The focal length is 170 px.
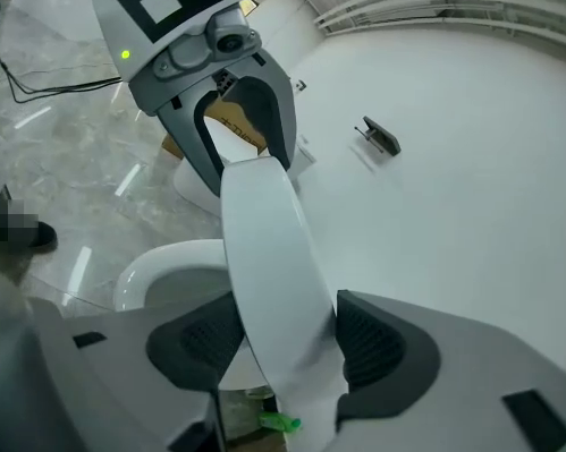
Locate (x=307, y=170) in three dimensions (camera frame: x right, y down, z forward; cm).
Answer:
(16.8, -37.5, 111.0)

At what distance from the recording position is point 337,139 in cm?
102.3

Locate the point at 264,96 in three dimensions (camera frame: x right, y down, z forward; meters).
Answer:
(-0.018, -0.119, 0.133)

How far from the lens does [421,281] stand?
475mm

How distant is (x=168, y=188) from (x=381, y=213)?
1171 mm

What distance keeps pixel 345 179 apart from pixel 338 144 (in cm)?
31.3

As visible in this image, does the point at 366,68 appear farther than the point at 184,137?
Yes

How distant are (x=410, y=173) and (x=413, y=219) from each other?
21.7 centimetres

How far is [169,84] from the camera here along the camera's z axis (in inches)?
3.31

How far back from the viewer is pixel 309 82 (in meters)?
1.862

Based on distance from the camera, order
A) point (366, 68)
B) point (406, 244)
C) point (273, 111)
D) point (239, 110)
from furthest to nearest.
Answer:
point (366, 68) → point (239, 110) → point (406, 244) → point (273, 111)

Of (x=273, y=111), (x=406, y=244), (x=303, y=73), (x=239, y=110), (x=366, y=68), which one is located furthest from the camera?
(x=303, y=73)

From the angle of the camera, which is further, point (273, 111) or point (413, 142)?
point (413, 142)

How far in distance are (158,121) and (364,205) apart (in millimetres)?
1629

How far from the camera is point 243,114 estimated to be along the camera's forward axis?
37.87 inches

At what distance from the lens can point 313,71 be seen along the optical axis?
76.34 inches

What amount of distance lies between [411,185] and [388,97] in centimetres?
72.6

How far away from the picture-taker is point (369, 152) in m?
0.812

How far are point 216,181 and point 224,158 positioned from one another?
0.767 metres

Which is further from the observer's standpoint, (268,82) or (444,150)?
(444,150)

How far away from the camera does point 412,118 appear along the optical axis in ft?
2.223

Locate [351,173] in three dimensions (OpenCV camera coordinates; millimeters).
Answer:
(366, -276, 851)

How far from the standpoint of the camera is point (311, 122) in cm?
134.5
